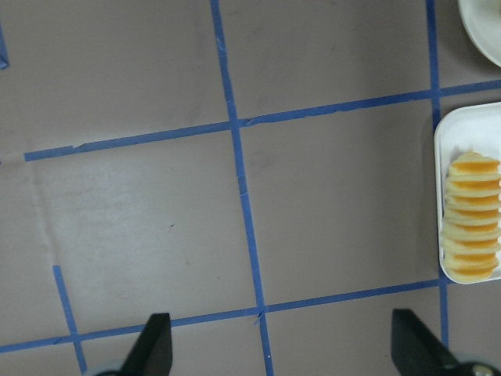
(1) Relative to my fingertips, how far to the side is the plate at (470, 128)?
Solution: Probably 24.4 cm right.
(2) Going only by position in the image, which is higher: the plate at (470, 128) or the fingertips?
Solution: In the image, the plate at (470, 128) appears higher than the fingertips.
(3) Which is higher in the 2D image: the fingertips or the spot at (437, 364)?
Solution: In the 2D image, the fingertips appear higher than the spot at (437, 364).
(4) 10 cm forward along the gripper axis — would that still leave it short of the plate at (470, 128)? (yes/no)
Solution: Yes
